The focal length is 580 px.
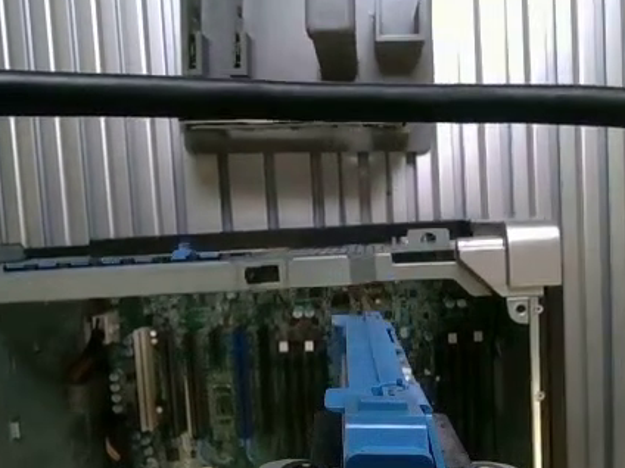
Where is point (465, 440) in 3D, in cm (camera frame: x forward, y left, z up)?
(47.2, -12.8, -17.4)

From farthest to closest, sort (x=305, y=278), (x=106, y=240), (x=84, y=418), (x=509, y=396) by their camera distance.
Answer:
(x=106, y=240) > (x=84, y=418) > (x=509, y=396) > (x=305, y=278)

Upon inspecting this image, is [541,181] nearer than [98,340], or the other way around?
[98,340]

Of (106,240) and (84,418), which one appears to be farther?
(106,240)

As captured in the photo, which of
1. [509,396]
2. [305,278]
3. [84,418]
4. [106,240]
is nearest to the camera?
[305,278]

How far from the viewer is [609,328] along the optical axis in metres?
0.480

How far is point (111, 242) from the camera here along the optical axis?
49.8 centimetres

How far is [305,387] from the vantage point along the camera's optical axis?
483 mm

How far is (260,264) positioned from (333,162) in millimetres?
185

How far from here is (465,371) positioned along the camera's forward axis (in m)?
0.471

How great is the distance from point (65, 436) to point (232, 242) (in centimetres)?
19.6

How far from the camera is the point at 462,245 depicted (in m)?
0.330

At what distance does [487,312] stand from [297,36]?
10.84 inches

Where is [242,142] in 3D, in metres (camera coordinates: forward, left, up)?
(0.496, 0.058, 0.077)

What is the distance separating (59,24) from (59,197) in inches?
5.77

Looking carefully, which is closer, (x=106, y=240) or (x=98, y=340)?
(x=98, y=340)

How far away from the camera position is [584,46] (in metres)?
0.472

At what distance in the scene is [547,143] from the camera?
1.566 ft

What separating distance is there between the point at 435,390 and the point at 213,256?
22.9 centimetres

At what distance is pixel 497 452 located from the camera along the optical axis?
0.468m

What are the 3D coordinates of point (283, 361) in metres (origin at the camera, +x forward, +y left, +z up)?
(0.483, 0.024, -0.107)

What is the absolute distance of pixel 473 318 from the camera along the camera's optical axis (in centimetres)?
47.0

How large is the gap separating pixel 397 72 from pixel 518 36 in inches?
4.07
